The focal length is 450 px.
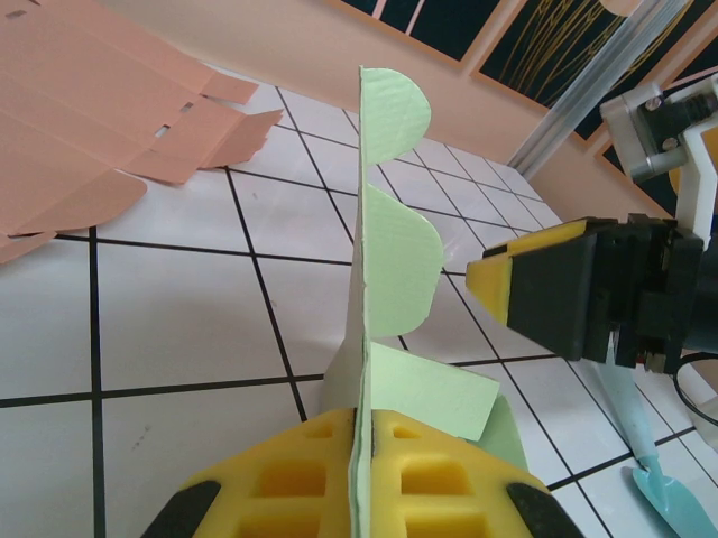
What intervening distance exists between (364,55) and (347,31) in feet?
0.138

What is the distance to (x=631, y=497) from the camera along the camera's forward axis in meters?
0.335

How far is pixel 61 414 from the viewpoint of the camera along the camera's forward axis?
18.7 cm

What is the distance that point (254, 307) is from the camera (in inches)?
11.12

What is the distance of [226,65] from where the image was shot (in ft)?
1.758

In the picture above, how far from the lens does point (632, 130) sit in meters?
0.197

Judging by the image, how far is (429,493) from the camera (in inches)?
2.87

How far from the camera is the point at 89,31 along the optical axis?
1.268 ft

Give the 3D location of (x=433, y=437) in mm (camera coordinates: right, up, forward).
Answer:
(13, -29, 78)

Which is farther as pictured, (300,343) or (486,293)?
(300,343)

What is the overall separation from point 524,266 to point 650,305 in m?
0.053

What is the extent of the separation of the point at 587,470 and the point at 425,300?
0.239 meters

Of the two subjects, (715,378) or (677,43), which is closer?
(715,378)

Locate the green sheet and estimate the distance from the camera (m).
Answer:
(393,224), 0.174 m

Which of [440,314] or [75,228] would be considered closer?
[75,228]

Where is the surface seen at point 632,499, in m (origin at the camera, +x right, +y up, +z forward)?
(0.209, -0.173, 0.334)

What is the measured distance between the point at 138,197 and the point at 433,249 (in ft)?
0.663

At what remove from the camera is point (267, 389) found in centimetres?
24.6
